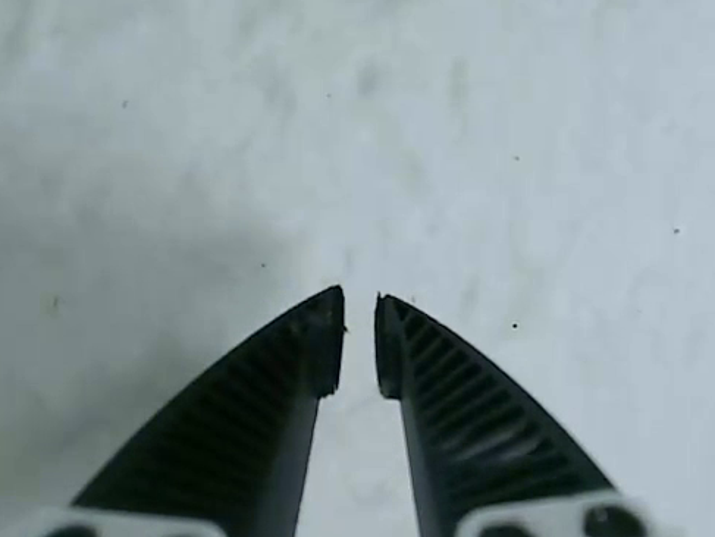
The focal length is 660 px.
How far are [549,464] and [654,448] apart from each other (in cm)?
11.0

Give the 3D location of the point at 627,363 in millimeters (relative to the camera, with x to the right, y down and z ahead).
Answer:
(76, 27, 182)

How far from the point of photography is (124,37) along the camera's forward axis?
147mm

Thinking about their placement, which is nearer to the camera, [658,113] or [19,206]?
[19,206]

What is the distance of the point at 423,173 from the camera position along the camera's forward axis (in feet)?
0.55

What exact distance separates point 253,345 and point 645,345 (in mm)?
120

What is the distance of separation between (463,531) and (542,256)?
110mm

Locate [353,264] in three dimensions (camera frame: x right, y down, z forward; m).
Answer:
(-0.001, -0.001, 0.159)

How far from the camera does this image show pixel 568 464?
0.09 m

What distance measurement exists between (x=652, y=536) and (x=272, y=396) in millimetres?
59

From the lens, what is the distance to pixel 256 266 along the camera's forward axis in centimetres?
15.1

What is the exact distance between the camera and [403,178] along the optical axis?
165mm

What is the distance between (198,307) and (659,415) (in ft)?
0.43

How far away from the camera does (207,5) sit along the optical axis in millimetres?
154

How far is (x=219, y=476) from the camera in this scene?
0.305 ft

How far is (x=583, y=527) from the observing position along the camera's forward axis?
0.08 meters

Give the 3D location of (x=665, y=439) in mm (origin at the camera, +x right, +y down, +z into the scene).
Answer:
(87, 48, 184)

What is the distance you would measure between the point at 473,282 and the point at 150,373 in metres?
0.08

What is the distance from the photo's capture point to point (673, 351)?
18.8 centimetres

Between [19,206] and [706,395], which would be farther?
[706,395]
